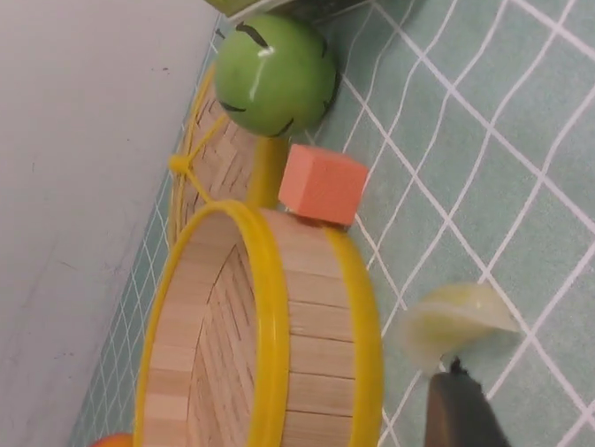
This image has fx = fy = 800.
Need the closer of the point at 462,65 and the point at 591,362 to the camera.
the point at 591,362
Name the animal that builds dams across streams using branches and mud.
Beaver
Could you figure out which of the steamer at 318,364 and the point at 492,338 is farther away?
the steamer at 318,364
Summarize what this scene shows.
Several objects sit on a green surface with a white grid pattern, beside a plain pale wall, and the view is tilted. A bamboo steamer, its woven lid, an orange block and a green ball with dark marks are grouped together. A pale, dumpling-like item lies near the dark gripper tips at the bottom.
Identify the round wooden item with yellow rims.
It is a bamboo steamer basket.
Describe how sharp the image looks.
Somewhat soft and blurry
